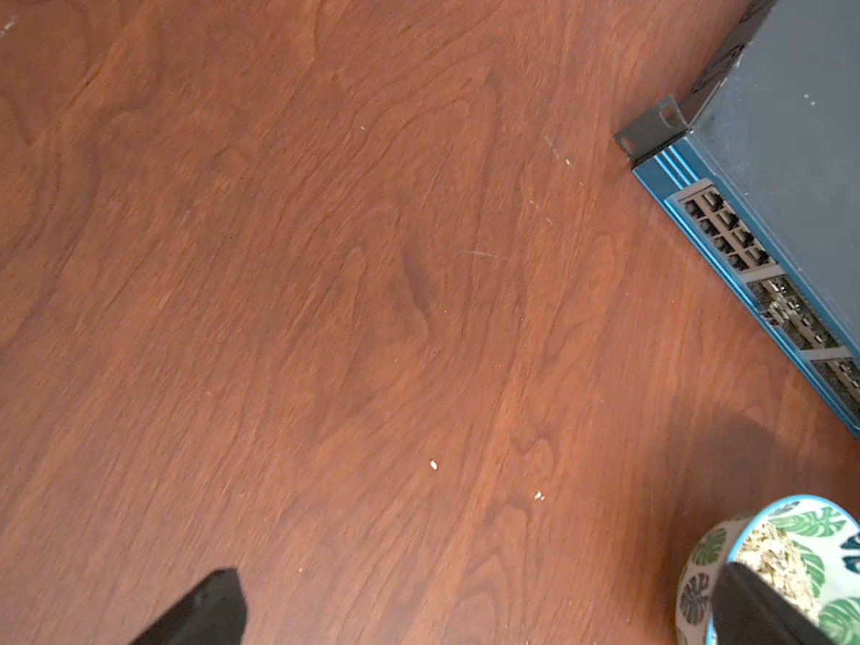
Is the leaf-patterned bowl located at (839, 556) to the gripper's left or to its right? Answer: Right
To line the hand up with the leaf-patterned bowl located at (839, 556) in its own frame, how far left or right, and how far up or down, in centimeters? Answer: Right: 18.3 centimeters / down: 13.2 centimeters
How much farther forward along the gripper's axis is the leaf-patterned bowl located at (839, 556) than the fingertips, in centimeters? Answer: 10.7 centimeters
